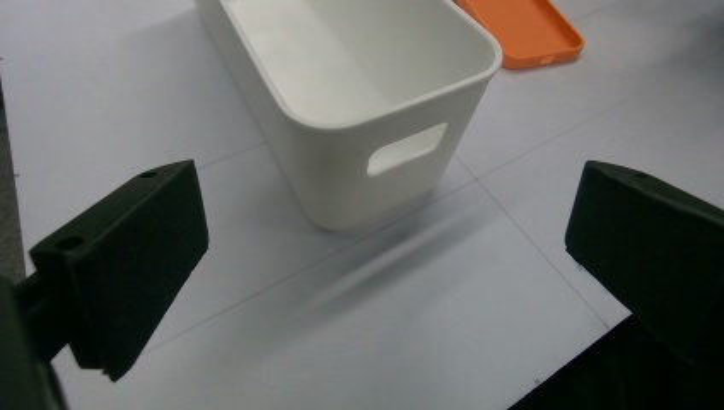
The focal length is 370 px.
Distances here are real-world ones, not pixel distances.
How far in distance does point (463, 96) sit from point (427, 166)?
0.049 metres

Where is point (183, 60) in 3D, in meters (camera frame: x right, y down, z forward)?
(-0.138, -0.112, 0.285)

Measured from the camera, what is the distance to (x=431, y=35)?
0.190 m

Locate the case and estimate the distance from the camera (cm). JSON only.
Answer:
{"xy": [530, 35], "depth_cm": 31.4}

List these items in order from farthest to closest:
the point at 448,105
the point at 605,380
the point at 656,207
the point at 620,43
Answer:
1. the point at 620,43
2. the point at 605,380
3. the point at 448,105
4. the point at 656,207

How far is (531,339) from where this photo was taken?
0.611 ft

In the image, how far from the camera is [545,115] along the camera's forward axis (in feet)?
0.878

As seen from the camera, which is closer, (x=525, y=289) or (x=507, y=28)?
(x=525, y=289)

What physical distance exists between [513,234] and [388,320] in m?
0.090

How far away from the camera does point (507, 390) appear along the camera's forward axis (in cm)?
17.3

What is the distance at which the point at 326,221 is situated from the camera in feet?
0.651

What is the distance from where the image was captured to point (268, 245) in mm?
208

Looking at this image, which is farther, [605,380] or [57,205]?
[57,205]

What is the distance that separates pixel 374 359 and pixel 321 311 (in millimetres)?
35

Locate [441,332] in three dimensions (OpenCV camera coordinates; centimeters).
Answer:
(4.0, 6.4, 18.6)

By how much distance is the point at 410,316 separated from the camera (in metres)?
0.190

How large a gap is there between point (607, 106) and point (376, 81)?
0.568 ft

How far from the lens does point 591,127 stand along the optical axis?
263mm
